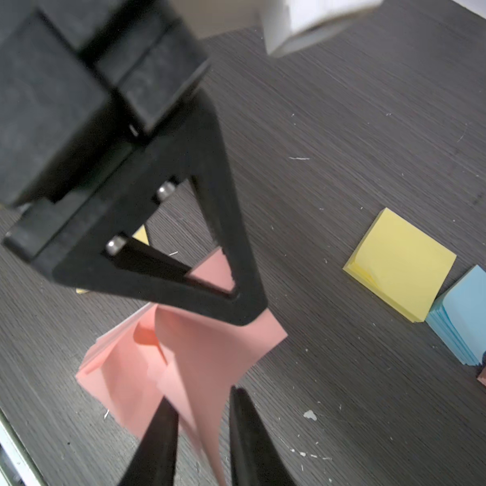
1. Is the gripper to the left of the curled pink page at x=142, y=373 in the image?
nope
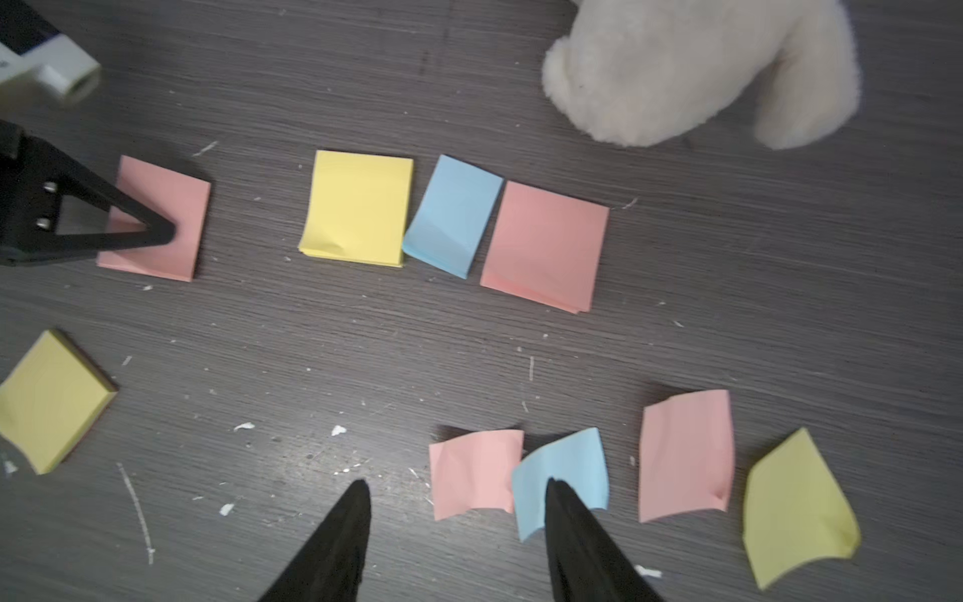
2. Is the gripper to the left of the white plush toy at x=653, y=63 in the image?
yep
